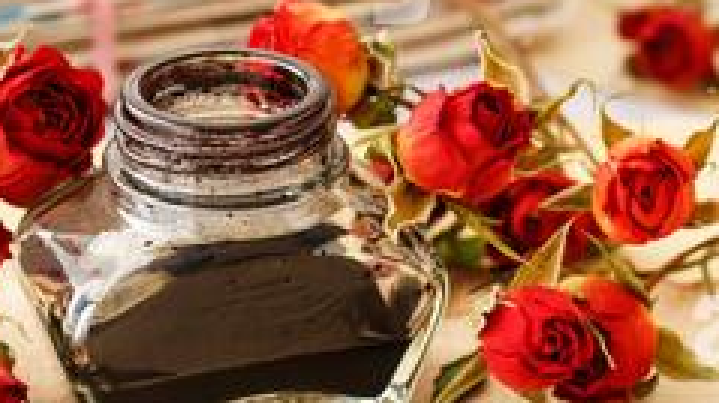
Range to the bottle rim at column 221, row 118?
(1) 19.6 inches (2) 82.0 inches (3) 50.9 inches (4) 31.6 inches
(1) 19.6 inches
